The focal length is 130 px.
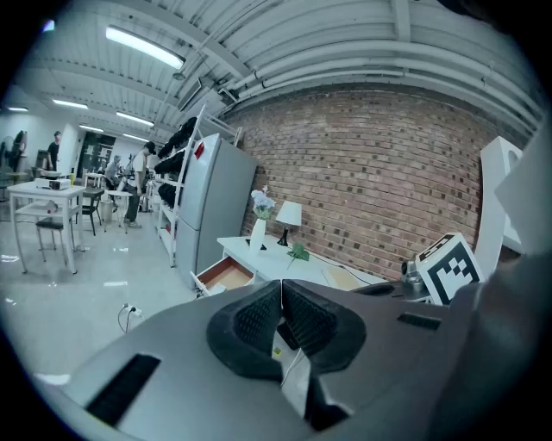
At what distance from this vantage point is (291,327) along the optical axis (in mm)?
90

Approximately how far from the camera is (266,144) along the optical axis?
143.5cm

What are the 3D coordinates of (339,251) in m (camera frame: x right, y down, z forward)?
(0.497, 0.256, 0.975)

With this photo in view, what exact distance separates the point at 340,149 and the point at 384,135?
405 mm

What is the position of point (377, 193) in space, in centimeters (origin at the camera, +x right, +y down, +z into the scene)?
(75.7, -19.8, 84.0)

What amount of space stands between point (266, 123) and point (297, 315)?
6.256 ft

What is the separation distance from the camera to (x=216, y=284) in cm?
77.2

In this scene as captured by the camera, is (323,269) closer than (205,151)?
Yes

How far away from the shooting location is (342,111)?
96.9cm

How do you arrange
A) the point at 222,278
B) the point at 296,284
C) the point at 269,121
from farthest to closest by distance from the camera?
the point at 269,121
the point at 222,278
the point at 296,284

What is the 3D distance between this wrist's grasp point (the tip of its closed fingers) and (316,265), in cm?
77.6

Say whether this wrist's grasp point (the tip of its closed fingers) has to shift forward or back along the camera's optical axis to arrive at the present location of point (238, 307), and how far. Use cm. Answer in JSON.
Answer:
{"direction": "back", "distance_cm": 4.7}

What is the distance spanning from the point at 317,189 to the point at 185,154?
145.0 centimetres

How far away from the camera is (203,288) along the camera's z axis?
23.25 inches

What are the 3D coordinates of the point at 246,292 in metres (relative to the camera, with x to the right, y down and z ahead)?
(-0.022, 0.051, 0.083)

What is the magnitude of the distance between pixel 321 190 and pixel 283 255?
2.082ft

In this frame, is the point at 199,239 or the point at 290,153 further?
the point at 290,153

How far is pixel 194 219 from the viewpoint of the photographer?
103.7 cm

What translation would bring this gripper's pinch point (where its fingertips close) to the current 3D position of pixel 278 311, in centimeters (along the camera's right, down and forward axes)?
(-0.7, 2.5, -1.3)

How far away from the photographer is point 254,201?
4.895 ft

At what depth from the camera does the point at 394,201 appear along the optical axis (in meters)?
0.77

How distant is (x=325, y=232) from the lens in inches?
41.16

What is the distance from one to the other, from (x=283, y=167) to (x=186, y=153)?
1.09m

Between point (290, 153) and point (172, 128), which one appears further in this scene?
point (172, 128)

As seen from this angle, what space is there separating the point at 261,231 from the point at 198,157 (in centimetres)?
99.1

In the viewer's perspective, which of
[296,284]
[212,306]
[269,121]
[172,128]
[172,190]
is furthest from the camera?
[172,128]

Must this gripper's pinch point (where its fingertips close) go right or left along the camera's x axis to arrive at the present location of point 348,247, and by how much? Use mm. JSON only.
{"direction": "right", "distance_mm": 545}
